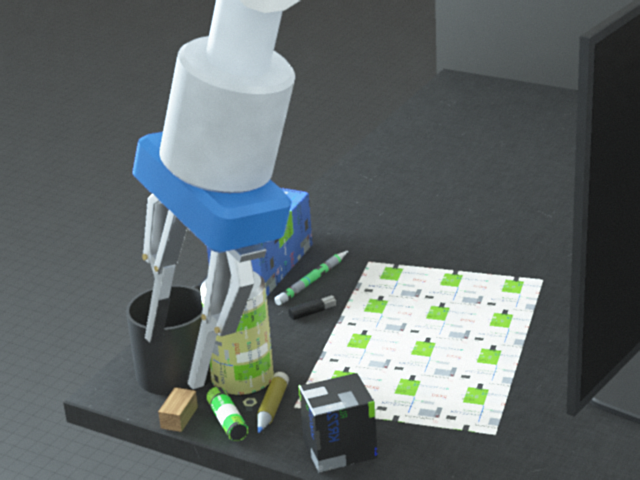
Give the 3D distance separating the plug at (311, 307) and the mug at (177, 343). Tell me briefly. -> About 0.20 m apart.
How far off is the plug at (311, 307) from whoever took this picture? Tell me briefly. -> Estimated at 1.61 m.
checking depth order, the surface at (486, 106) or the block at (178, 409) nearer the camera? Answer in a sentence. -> The block at (178, 409) is nearer the lens.
